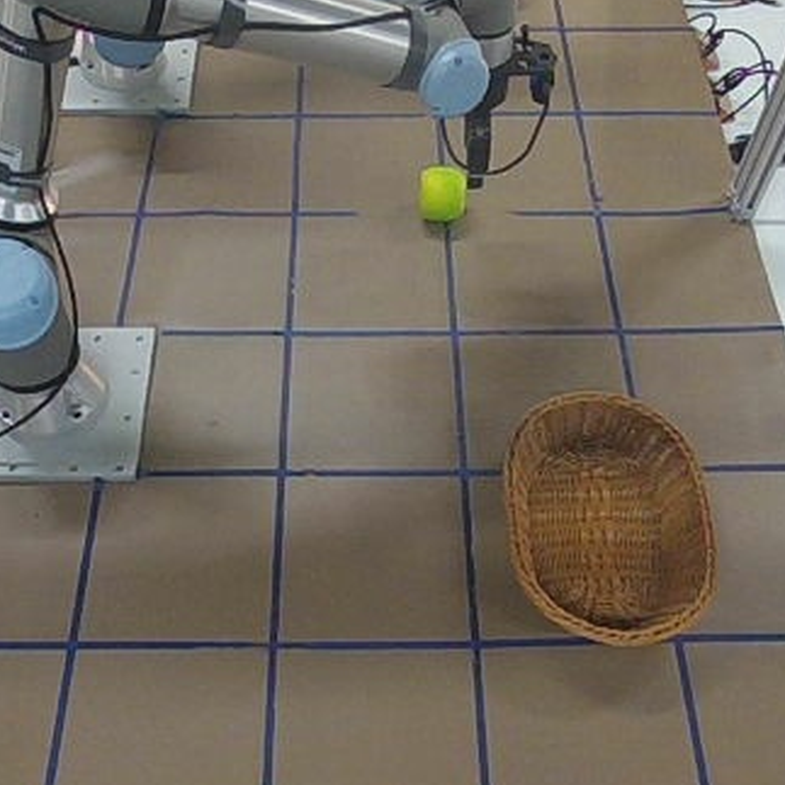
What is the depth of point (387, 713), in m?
1.026
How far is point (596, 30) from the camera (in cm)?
165.3
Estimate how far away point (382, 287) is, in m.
1.346
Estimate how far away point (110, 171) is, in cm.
146.7
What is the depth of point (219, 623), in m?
1.078
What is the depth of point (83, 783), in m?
0.984
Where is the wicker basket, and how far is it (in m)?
(613, 540), 1.111 m
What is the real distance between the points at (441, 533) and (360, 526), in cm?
10.3
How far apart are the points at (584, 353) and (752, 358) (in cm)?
23.5
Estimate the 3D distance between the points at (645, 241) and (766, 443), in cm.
39.4
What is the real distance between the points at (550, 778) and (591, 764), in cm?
4.9
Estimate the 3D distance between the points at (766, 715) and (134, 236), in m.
1.115
